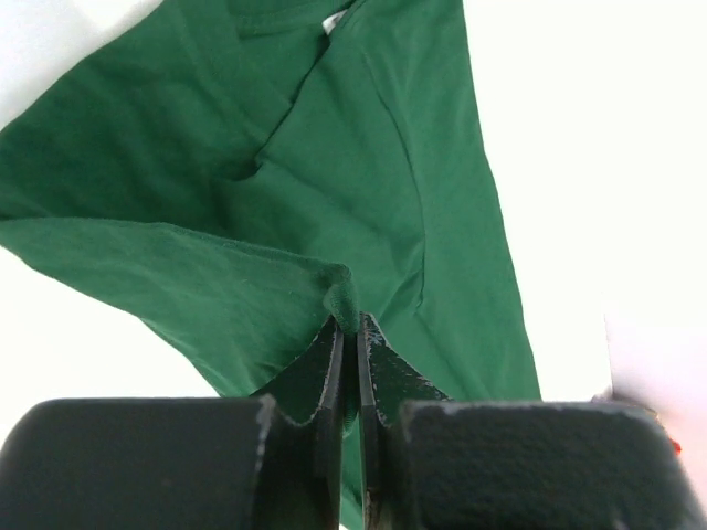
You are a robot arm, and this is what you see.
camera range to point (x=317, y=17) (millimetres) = 256
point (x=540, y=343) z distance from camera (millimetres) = 541
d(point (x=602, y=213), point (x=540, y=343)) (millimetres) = 177
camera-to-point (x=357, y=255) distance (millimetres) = 302
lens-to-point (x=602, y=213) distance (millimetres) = 529
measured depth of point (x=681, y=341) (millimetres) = 560
